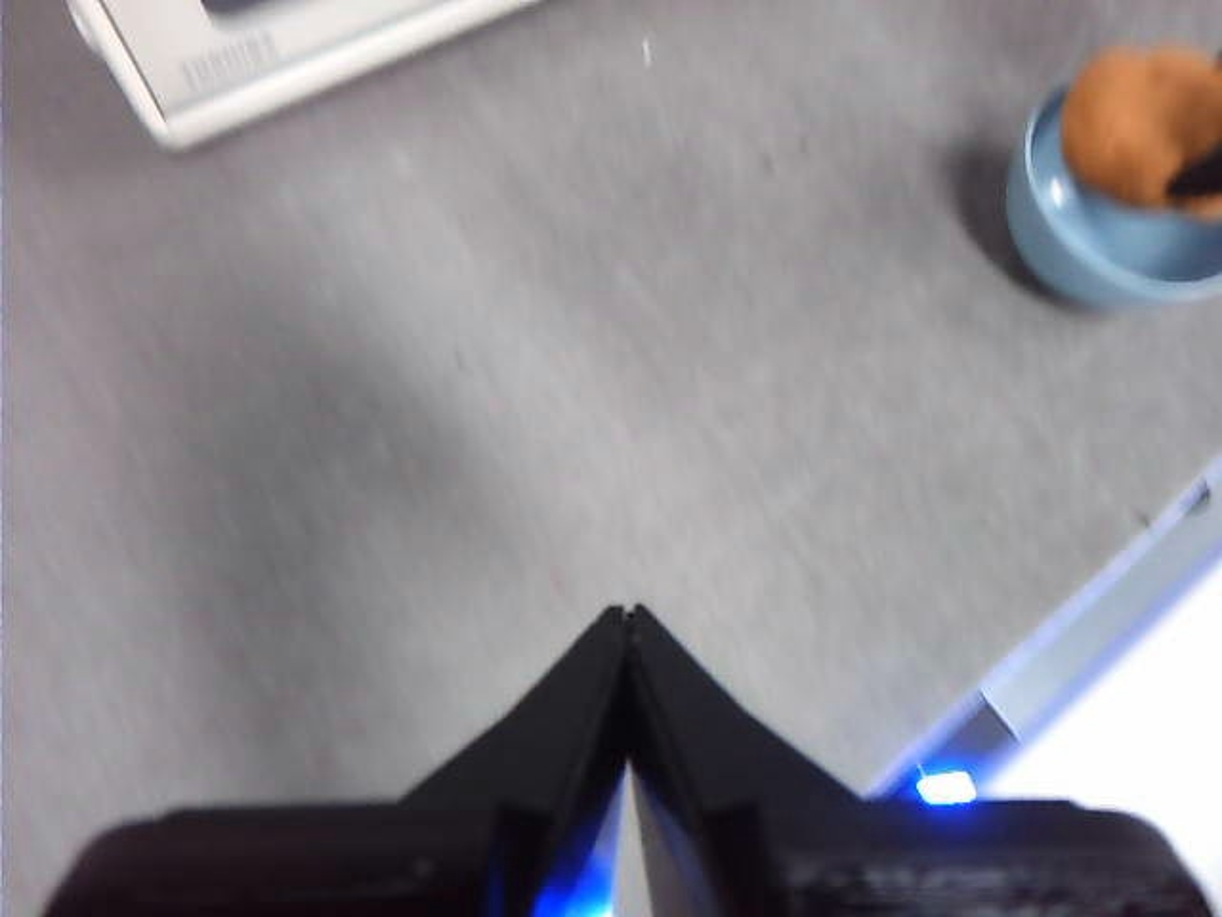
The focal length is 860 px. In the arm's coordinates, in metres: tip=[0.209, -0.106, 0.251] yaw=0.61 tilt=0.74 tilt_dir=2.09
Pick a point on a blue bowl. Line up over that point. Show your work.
Blue bowl: at (1142, 258)
Where the gripper would land: (580, 756)
Offset right in the picture ≈ 0.284 m
Offset up in the picture ≈ 0.240 m
Picture right, in the arm's axes = (cos(yaw), sin(yaw)) = (cos(0.61), sin(0.61)) = (0.820, 0.573)
Picture up, in the arm's axes = (-sin(yaw), cos(yaw)) = (-0.573, 0.820)
Move = offset right × picture right + offset up × picture up = 0.284 × (0.820, 0.573) + 0.240 × (-0.573, 0.820) = (0.095, 0.360) m
New position = tip + move = (0.209, -0.106) + (0.095, 0.360) = (0.304, 0.254) m
Distance to move = √(0.095² + 0.360²) = 0.372 m
Lined up before moving (within 0.02 m)? 0.372 ≥ 0.02, so no
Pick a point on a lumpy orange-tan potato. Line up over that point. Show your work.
Lumpy orange-tan potato: at (1142, 109)
Where the gripper would land: (580, 756)
Offset right in the picture ≈ 0.251 m
Offset up in the picture ≈ 0.275 m
Picture right, in the arm's axes = (cos(yaw), sin(yaw)) = (cos(0.61), sin(0.61)) = (0.820, 0.573)
Picture up, in the arm's axes = (-sin(yaw), cos(yaw)) = (-0.573, 0.820)
Move = offset right × picture right + offset up × picture up = 0.251 × (0.820, 0.573) + 0.275 × (-0.573, 0.820) = (0.048, 0.369) m
New position = tip + move = (0.209, -0.106) + (0.048, 0.369) = (0.257, 0.263) m
Distance to move = √(0.048² + 0.369²) = 0.372 m
Lined up before moving (within 0.02 m)? 0.372 ≥ 0.02, so no
